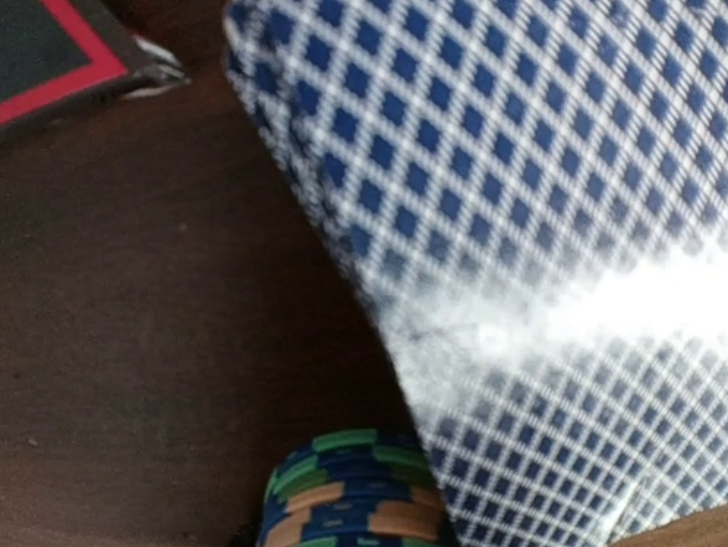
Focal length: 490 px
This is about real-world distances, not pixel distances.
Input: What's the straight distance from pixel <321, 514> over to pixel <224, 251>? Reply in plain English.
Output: The distance separating pixel <321, 514> and pixel <224, 251> is roughly 4.2 cm.
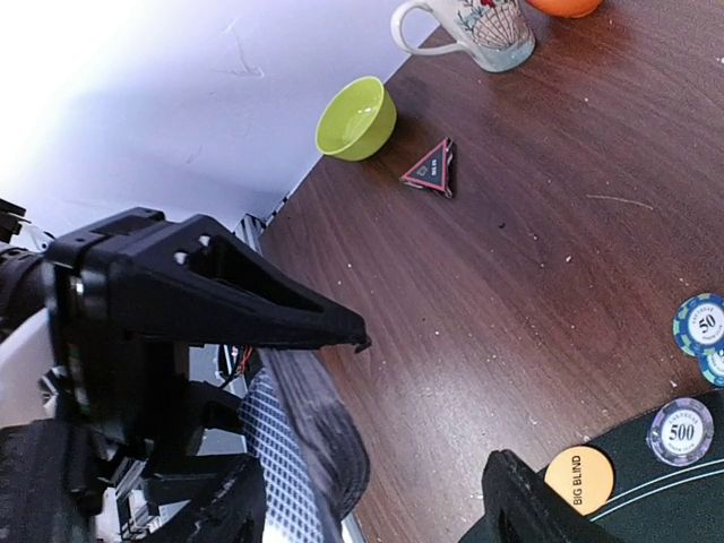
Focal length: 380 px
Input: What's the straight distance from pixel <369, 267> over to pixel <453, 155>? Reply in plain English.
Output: The distance separating pixel <369, 267> and pixel <453, 155> is roughly 14.5 cm.
